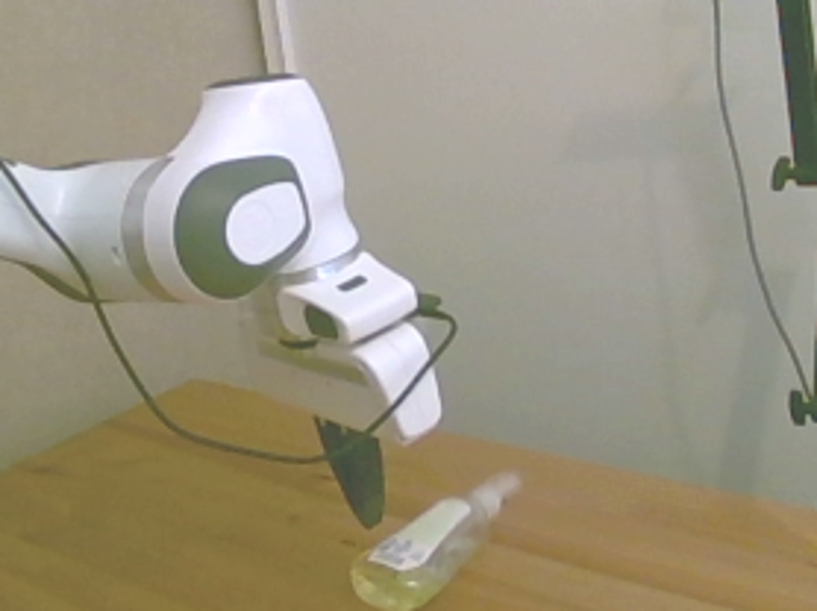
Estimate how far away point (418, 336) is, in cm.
77.5
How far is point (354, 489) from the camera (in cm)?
86.7
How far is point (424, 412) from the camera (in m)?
0.773
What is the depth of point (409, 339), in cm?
77.1
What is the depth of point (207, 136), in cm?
73.0
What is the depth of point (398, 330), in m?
0.773
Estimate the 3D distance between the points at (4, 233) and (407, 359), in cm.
26.8
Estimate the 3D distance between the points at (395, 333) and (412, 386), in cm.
3.7
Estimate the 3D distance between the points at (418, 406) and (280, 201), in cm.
16.7
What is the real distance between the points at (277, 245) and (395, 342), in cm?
10.7
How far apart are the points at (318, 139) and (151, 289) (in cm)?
15.0
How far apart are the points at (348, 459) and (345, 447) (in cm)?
1.0
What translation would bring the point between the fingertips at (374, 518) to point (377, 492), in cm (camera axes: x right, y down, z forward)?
0.2, -2.3, -1.5
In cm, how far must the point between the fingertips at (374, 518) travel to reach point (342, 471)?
4.7
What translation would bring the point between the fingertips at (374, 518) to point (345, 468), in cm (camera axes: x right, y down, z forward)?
-2.2, -4.2, -1.9
